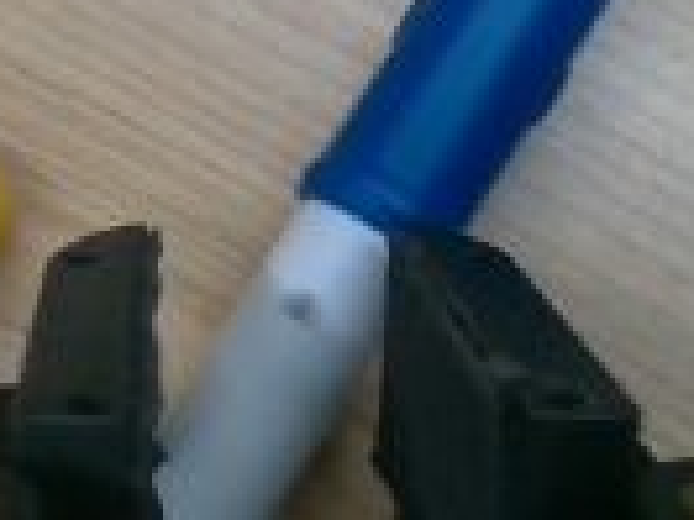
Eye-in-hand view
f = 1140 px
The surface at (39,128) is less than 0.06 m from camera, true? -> No
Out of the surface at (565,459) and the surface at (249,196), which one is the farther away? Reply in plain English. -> That would be the surface at (249,196).
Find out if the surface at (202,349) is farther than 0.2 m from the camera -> No
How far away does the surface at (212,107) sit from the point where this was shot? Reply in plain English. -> Estimated at 0.127 m.
